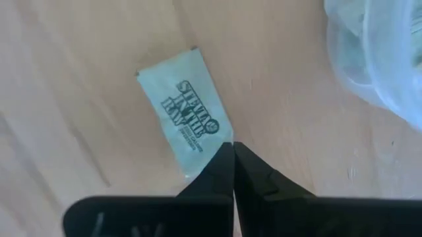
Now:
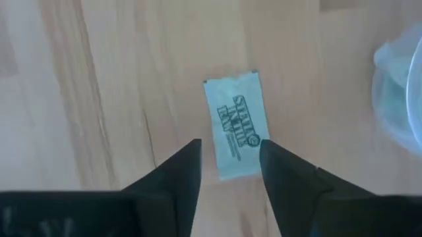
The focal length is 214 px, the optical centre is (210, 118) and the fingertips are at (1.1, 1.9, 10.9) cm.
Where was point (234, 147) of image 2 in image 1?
[192, 139]
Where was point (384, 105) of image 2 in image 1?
[341, 57]
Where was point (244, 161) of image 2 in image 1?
[207, 151]
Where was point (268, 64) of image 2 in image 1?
[211, 36]
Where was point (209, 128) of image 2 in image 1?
[158, 126]
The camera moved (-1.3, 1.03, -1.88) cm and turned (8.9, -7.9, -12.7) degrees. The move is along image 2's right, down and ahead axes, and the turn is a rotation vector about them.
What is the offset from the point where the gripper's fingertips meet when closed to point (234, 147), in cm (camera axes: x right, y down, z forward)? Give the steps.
In image 1: (192, 139)
Lens distortion: small
Corrected for the turn = (192, 139) rotated by (-8.9, 7.9, 12.7) degrees = (213, 172)
Disparity in y = 172 - 147 = 25 px
Pixels from centre = 172 - 118 = 54 px
Depth = (focal length × move down - pixels from centre × move ahead) / disparity = (214 × 1.03 - 54 × (-1.88)) / 25 = (220.42 - (-101.52)) / 25 = 321.94 / 25 = 12.9 cm
Right of the camera = (x - centre x) × depth / focal length = (234 - 210) × 12.9 / 214 = 1.4 cm
Down from the camera = (y - centre y) × depth / focal length = (147 - 118) × 12.9 / 214 = 1.7 cm
From the fingertips = (right, down, depth) - fingertips = (1.4, 1.7, 12.9) - (1.1, 1.9, 10.9) = (0.3, -0.2, 2.0) cm
Between the fingers? no
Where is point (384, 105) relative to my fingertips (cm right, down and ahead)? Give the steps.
In image 1: (341, 57)
Lens distortion: small
Corrected for the turn = (341, 57) rotated by (-8.9, 7.9, 12.7) degrees = (390, 123)
Disparity in y = 123 - 105 = 18 px
Pixels from centre = 123 - 118 = 5 px
Depth = (focal length × move down - pixels from centre × move ahead) / disparity = (214 × 1.03 - 5 × (-1.88)) / 18 = (220.42 - (-9.4)) / 18 = 229.82 / 18 = 12.8 cm
Right of the camera = (x - centre x) × depth / focal length = (384 - 210) × 12.8 / 214 = 10.4 cm
Down from the camera = (y - centre y) × depth / focal length = (105 - 118) × 12.8 / 214 = -0.8 cm
From the fingertips = (right, down, depth) - fingertips = (10.4, -0.8, 12.8) - (1.1, 1.9, 10.9) = (9.3, -2.7, 1.9) cm
Between the fingers? no
